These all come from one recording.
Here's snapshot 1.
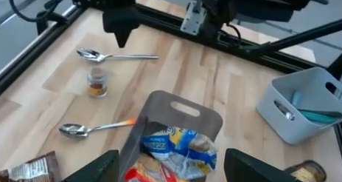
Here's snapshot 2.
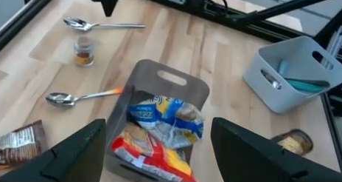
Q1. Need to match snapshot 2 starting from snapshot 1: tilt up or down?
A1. down

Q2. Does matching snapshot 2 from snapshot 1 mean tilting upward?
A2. no

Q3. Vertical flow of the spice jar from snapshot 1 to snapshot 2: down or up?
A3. up

